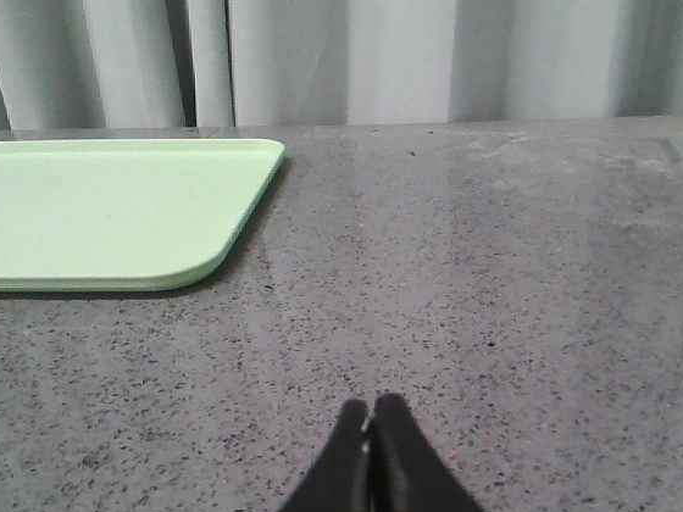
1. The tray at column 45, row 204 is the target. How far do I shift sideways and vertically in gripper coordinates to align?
9.4 inches left, then 1.2 inches down
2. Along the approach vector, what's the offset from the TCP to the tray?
12.9 inches
